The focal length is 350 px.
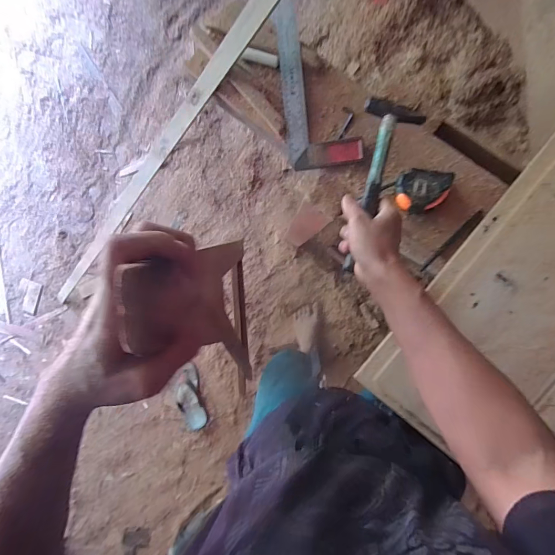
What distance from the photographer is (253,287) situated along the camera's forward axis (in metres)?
1.296

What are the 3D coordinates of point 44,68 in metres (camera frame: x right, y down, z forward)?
(-0.864, -0.776, 1.314)

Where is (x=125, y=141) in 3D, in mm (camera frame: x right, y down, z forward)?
(-579, -519, 1349)

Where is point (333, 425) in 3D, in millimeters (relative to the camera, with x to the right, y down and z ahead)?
(69, 182, 434)

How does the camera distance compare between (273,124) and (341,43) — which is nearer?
(273,124)

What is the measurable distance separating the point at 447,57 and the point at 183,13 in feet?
3.036

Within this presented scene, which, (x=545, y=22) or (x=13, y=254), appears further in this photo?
(x=13, y=254)

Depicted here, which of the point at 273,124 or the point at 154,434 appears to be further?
the point at 154,434

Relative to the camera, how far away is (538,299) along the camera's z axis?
51.5 cm

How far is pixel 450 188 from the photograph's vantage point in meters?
0.536

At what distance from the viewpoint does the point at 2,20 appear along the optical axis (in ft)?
4.257

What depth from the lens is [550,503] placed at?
0.846ft

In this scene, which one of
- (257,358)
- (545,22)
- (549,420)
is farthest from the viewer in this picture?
(257,358)

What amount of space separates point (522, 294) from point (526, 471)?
0.993 ft

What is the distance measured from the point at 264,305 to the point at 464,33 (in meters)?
1.035

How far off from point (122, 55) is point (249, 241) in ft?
2.724

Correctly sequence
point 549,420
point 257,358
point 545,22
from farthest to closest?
point 257,358, point 545,22, point 549,420

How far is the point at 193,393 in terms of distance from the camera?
1288mm

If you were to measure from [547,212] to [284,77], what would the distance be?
1.486 ft

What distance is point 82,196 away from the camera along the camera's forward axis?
136.8cm

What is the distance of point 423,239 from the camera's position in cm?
57.6

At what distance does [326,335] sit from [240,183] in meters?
0.630

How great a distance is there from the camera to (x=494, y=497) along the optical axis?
0.312m
